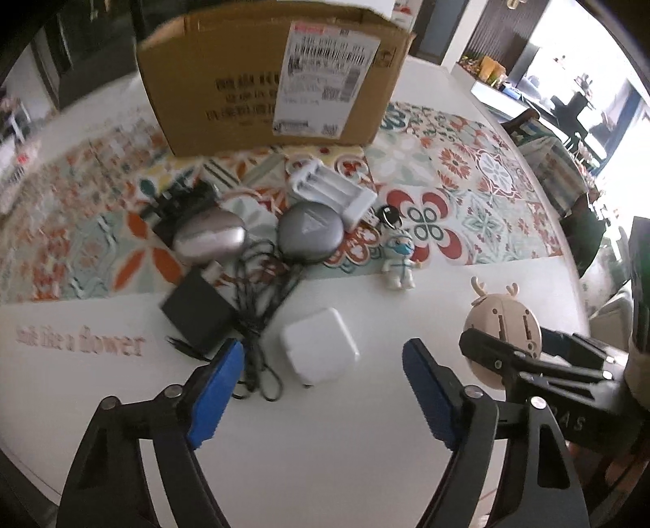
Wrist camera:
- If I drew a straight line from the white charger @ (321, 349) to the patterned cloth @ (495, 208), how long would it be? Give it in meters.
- 0.293 m.
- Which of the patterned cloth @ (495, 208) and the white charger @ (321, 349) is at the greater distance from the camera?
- The patterned cloth.
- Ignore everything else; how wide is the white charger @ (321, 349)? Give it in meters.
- 0.044 m.
